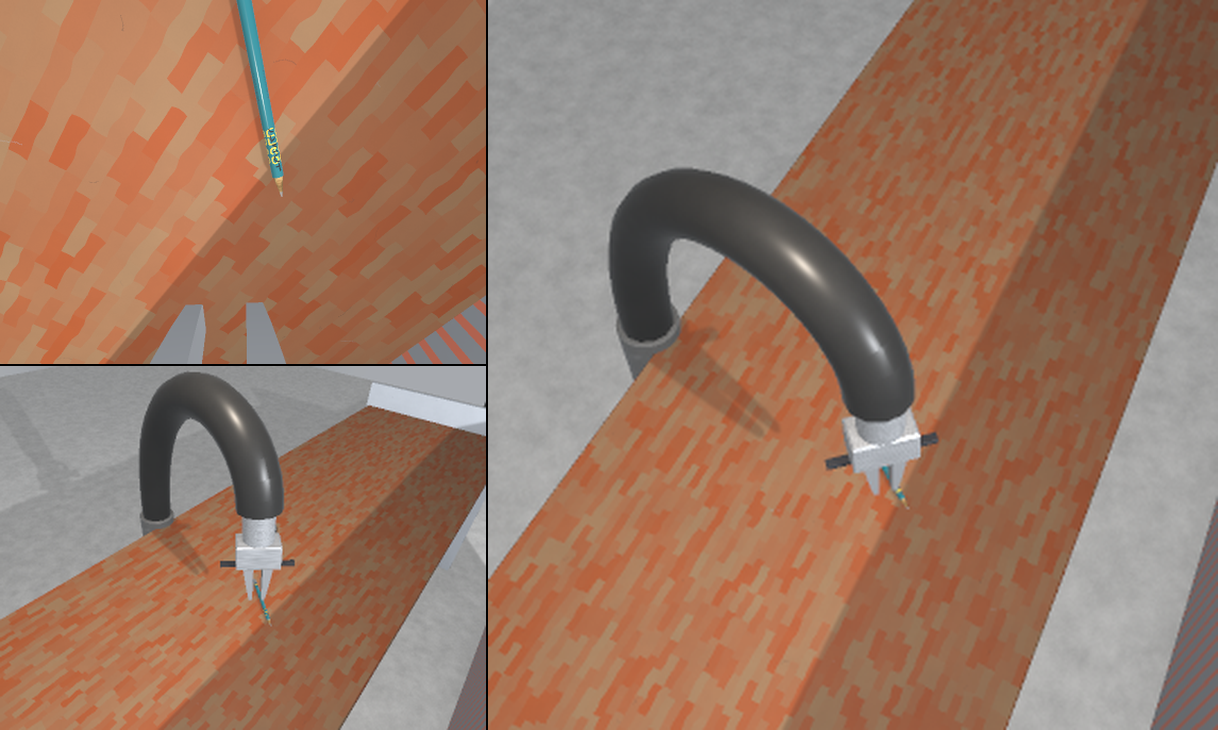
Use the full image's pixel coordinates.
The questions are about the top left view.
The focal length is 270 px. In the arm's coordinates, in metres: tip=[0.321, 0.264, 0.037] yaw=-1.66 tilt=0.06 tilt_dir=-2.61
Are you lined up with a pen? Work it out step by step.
Pen: at (255, 60)
Spot straight below the gripper: (228, 207)
Offset right in the image: about 0.020 m
Offset up in the image: about 0.090 m
Image right, in the arm's axes = (cos(yaw), sin(yaw)) = (cos(-1.66), sin(-1.66)) = (-0.089, -0.996)
Image up, in the arm's axes = (-sin(yaw), cos(yaw)) = (0.996, -0.089)
Move = offset right * image right + offset up * image up = 0.020 * (-0.089, -0.996) + 0.090 * (0.996, -0.089) = (0.088, -0.028) m
New position = tip + move = (0.321, 0.264) + (0.088, -0.028) = (0.409, 0.236) m
Distance to move = sqrt(0.088^2 + (-0.028)^2) = 0.092 m
Lined up (within 0.02 m)? 0.092 >= 0.02, so no
